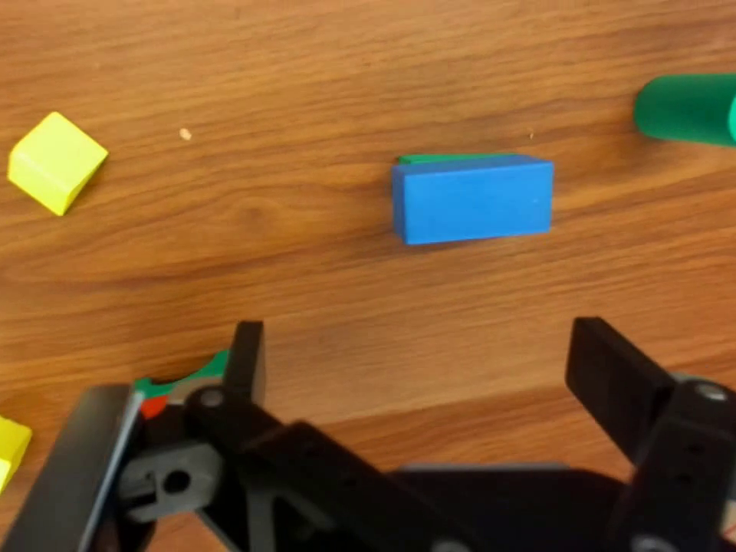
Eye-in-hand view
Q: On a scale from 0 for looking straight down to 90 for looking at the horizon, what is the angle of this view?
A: Around 19 degrees.
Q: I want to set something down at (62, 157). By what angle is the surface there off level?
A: Around 38 degrees.
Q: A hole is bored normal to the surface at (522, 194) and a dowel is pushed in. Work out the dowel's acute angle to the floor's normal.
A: Around 1 degree.
